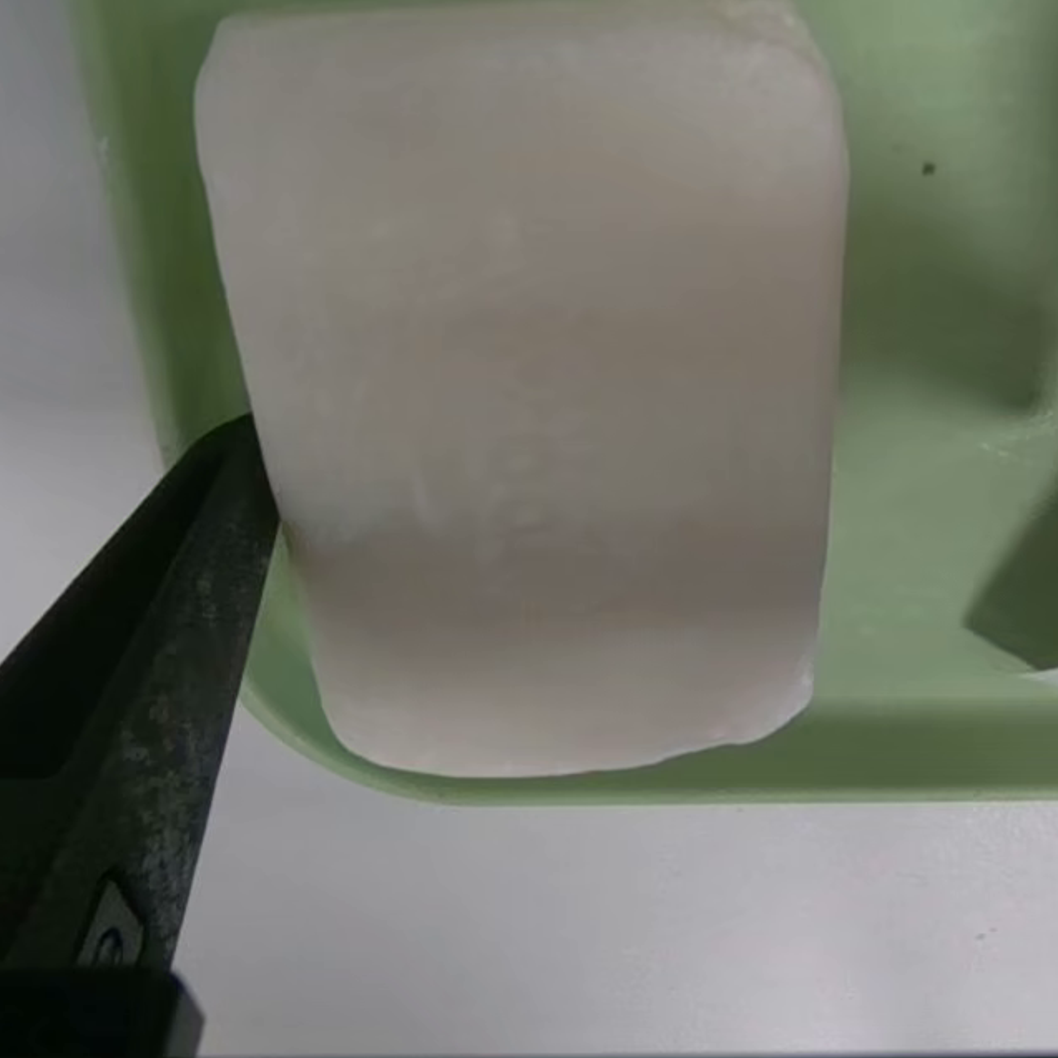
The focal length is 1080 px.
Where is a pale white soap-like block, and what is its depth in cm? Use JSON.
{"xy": [524, 180], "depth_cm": 9.7}
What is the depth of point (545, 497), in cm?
11.2
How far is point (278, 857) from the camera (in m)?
0.178
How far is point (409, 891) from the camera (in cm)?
18.3
